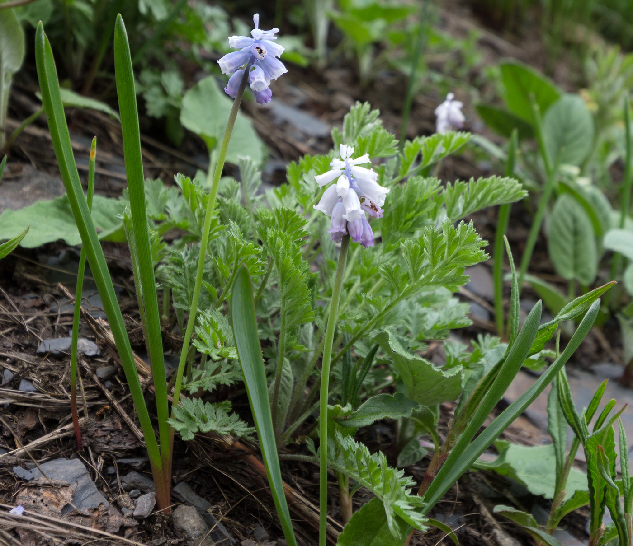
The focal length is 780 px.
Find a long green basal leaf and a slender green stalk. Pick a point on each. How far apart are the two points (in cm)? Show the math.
Long green basal leaf: pixel (89, 231), depth ≈ 25.0 cm
Slender green stalk: pixel (144, 246), depth ≈ 25.3 cm
Offset across the image ≈ 1.7 cm
Depth offset = 25.3 - 25.0 = 0.3 cm
Distance = √(offset across the image² + depth offset²) = √(1.7² + 0.3²) = 1.7 cm
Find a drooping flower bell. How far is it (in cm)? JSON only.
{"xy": [351, 197], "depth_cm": 24.1}
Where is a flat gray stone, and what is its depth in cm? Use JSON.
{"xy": [74, 480], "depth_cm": 27.5}
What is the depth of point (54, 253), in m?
0.357
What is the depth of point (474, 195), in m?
0.313
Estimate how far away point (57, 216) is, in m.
0.343
